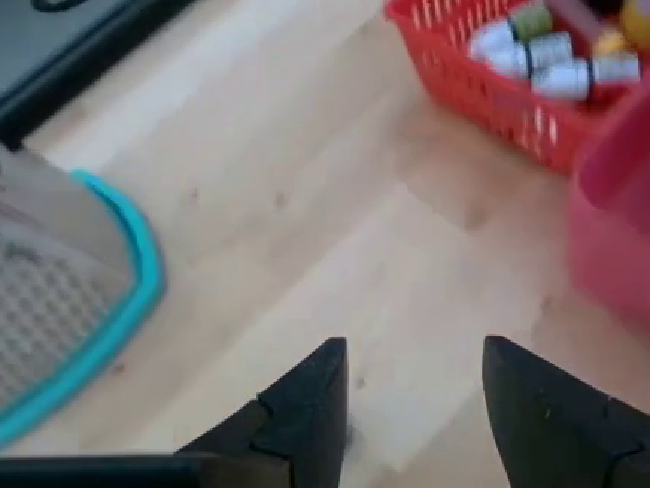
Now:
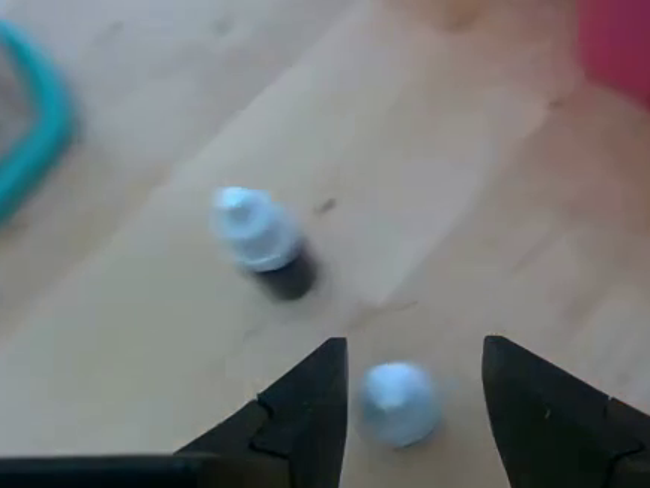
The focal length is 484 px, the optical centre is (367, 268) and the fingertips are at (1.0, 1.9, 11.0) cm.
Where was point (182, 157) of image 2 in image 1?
[251, 316]
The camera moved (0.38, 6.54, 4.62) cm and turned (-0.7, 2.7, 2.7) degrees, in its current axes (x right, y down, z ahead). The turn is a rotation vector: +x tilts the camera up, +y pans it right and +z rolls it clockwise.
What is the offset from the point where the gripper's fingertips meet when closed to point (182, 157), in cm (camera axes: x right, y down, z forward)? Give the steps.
In image 1: (251, 316)
Lens distortion: small
Corrected for the turn = (251, 316) rotated by (0.7, -2.7, -2.7) degrees = (229, 317)
Disparity in y = 317 - 157 = 160 px
Pixels from centre = 317 - 268 = 49 px
Depth = (focal length * move down - pixels from centre * move ahead) / disparity = (484 * 6.54 - 49 * 4.62) / 160 = (3165.36 - 226.38) / 160 = 2938.98 / 160 = 18.4 cm
Right of the camera = (x - centre x) * depth / focal length = (182 - 367) * 18.4 / 484 = -7.0 cm
Down from the camera = (y - centre y) * depth / focal length = (157 - 268) * 18.4 / 484 = -4.2 cm
From the fingertips = (right, down, depth) - fingertips = (-7.0, -4.2, 18.4) - (1.0, 1.9, 11.0) = (-8.0, -6.1, 7.4) cm
If I closed now, would that point be between the fingertips? no
